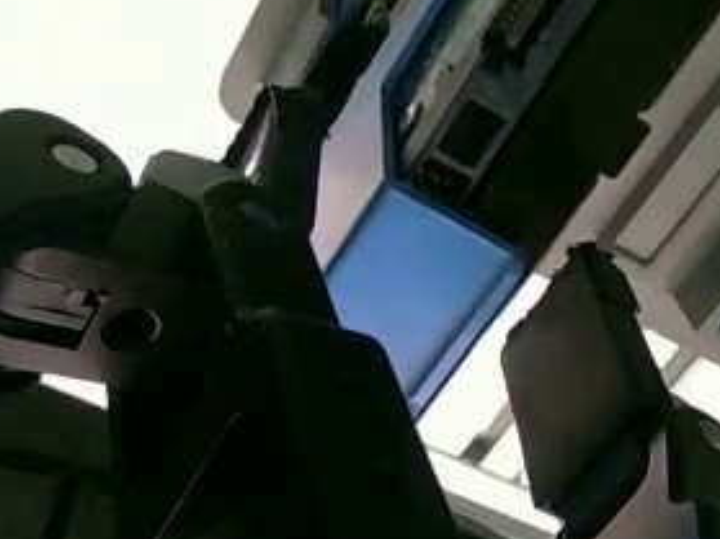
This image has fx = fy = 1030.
The estimated depth of the surface at (496,473) from the camera is 14.1 inches.
The estimated depth of the surface at (682,223) from the camera is 11.6 inches.
The estimated depth of the surface at (393,506) from the camera is 3.0 inches.
The estimated depth of the surface at (527,19) from the camera is 4.8 inches.
